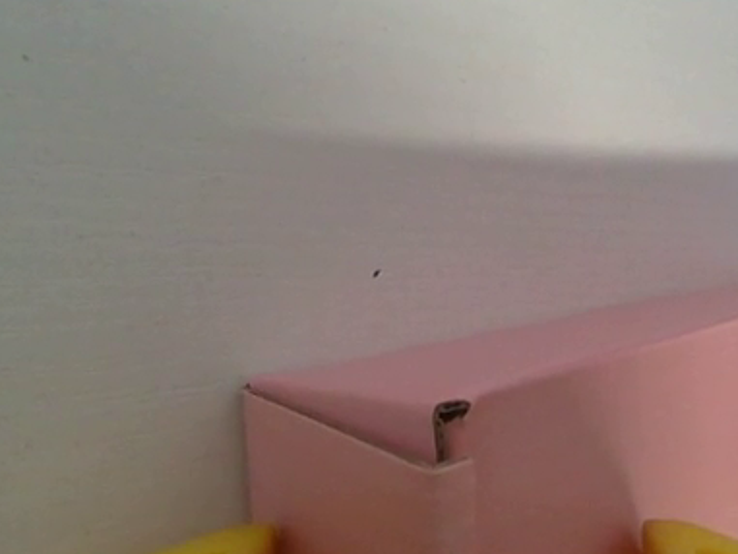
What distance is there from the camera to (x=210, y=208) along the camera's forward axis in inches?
3.93

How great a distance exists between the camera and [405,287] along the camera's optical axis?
11.9cm

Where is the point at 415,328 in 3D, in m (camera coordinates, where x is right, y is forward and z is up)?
(0.008, 0.121, -0.008)

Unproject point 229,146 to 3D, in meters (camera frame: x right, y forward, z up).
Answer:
(-0.018, 0.101, 0.017)

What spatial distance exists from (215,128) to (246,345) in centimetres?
2.9

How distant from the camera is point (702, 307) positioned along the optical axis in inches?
5.25

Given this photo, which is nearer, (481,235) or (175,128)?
(175,128)

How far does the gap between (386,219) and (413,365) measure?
0.03 m

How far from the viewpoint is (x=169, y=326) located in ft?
0.32

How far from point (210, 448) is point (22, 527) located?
2.3cm

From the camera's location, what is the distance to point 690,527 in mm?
85

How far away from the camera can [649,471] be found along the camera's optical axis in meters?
0.09

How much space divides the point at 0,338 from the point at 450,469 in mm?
52

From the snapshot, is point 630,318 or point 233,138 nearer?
point 233,138

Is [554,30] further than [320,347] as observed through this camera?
Yes

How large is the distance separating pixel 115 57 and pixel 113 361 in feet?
0.12

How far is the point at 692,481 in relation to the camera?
99 mm

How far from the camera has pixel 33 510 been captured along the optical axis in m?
0.09

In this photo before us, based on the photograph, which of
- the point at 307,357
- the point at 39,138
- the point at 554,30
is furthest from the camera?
the point at 554,30

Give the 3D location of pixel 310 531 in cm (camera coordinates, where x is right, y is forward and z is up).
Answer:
(-0.6, 8.6, -2.8)

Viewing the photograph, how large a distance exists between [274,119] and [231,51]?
0.01 metres

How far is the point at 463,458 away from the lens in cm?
7.3

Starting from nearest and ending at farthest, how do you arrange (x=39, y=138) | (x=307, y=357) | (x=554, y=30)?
(x=39, y=138) < (x=307, y=357) < (x=554, y=30)
